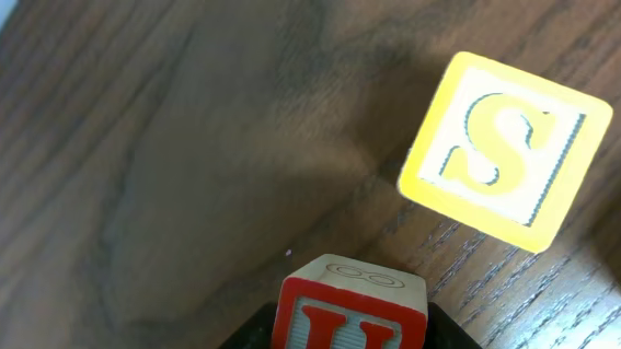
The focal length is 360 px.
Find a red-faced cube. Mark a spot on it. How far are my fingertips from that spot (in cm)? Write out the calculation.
Where the fingertips would meet: pixel (344, 323), depth ≈ 9.5 cm
Red-faced cube: pixel (351, 322), depth ≈ 7.0 cm
Forward = object depth − fingertip depth = 7.0 − 9.5 = -2.5 cm
Right of the fingertips ≈ 0.2 cm
Down from the fingertips ≈ -0.9 cm
Total distance = √(forward² + right² + down²) = √((-2.5)² + 0.2² + (-0.9)²) = 2.7 cm
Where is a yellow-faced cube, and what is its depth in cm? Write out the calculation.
Position in the image: (509, 138)
Opposite edges: (427, 114), (579, 182)
Span in the image = √((579 − 427)² + (182 − 114)²) = 167 px
True span ≈ 3.0 cm
Depth = focal length × true span / span in the image = 360 × 3.0 / 167 = 6.5 cm
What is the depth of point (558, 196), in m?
0.064
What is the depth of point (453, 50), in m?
0.098
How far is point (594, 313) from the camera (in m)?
0.090
